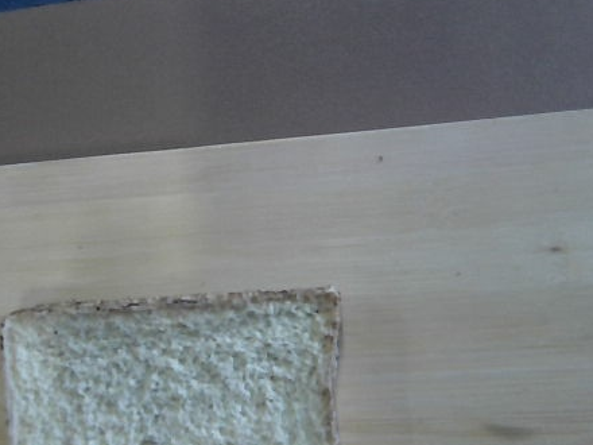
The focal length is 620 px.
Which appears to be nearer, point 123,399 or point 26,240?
point 123,399

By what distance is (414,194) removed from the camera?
210 millimetres

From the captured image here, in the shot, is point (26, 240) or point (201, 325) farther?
point (26, 240)

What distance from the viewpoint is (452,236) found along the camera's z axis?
20.7 cm

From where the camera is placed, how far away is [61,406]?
19.9cm

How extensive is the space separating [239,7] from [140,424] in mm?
152

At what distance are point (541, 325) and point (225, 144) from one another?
0.119 metres

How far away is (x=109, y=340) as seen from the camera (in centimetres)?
20.0

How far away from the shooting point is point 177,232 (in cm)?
21.5

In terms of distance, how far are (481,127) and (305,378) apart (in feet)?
0.330

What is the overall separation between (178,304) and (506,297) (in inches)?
4.14

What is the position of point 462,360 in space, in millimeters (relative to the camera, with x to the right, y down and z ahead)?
(53, 44, 204)

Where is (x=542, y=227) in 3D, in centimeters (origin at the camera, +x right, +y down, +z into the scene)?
(7.9, 0.2, 20.6)

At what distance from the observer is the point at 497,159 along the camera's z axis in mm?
209

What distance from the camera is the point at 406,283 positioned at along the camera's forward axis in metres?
0.207

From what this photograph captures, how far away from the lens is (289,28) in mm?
230

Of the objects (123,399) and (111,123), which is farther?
(111,123)

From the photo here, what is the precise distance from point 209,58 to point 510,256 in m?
0.127

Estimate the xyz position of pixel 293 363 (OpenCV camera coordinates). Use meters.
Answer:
(-0.001, 0.044, 0.195)

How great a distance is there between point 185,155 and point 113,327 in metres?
0.064

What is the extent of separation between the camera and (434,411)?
0.203 meters
